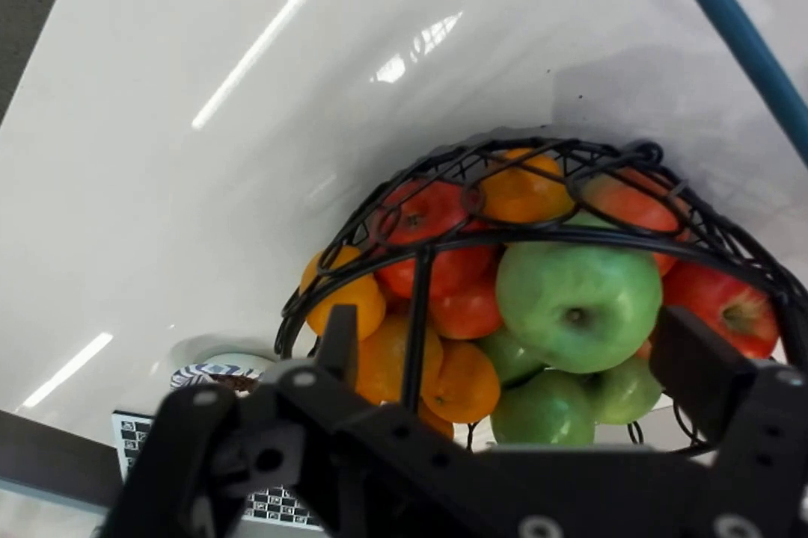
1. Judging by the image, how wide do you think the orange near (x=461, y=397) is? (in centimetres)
Approx. 4.4 centimetres.
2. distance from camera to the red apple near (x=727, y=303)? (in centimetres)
Approx. 28.1 centimetres.
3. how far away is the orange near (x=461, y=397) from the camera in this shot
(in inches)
Approx. 13.6 inches.
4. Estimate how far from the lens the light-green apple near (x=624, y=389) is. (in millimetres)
Approx. 374 millimetres.
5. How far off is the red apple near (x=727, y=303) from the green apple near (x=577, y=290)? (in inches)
Approx. 4.4 inches.
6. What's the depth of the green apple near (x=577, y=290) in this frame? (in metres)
Approx. 0.221 metres.
